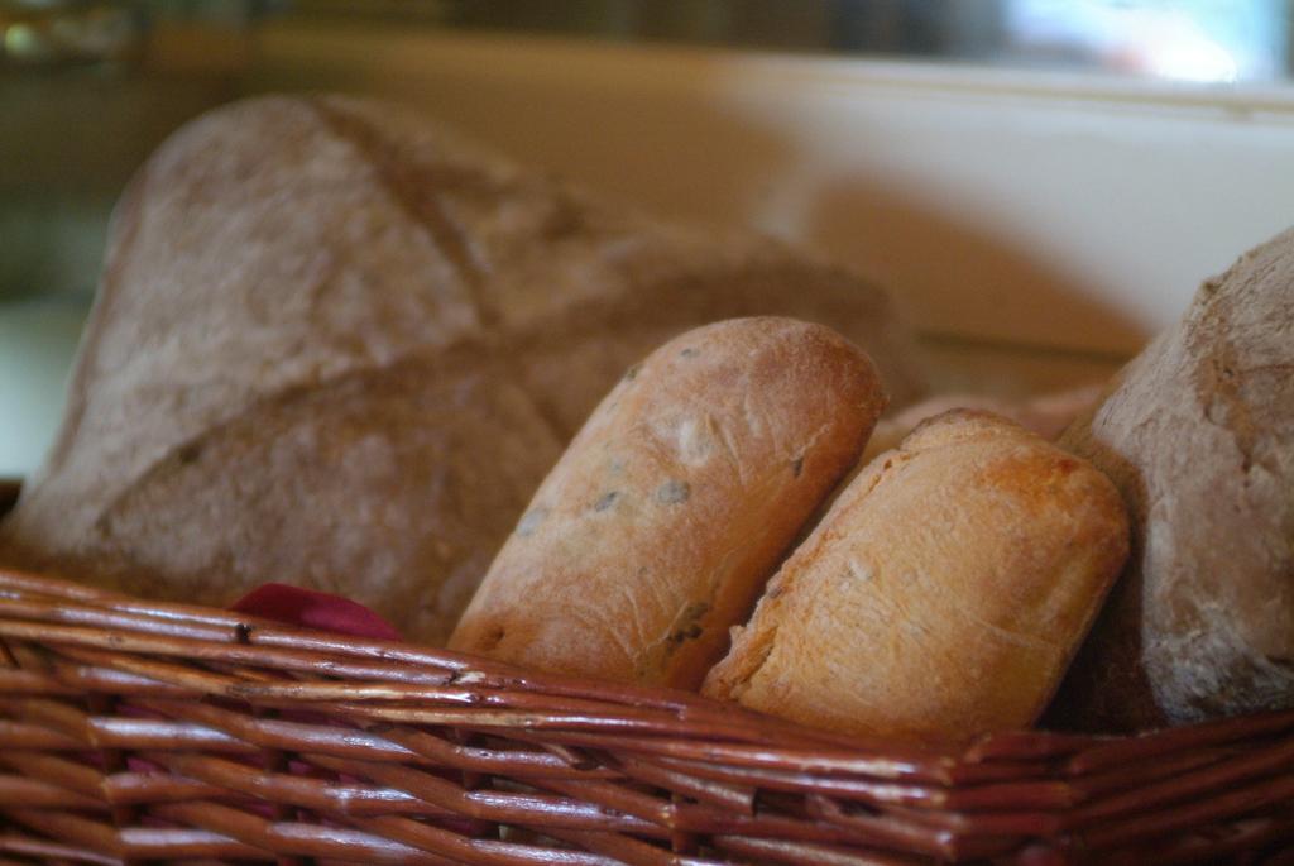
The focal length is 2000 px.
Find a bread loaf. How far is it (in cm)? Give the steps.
Location: (676, 505)
Edges: (517, 660), (839, 338)
Span in the image = sqrt((839 - 517)^2 + (660 - 338)^2) = 455 px
True span ≈ 13.0 cm
Depth = focal length * true span / span in the image = 2000 * 13.0 / 455 = 57.1 cm
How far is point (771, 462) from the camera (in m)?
0.568
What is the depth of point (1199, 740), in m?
0.492
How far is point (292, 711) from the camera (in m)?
0.568
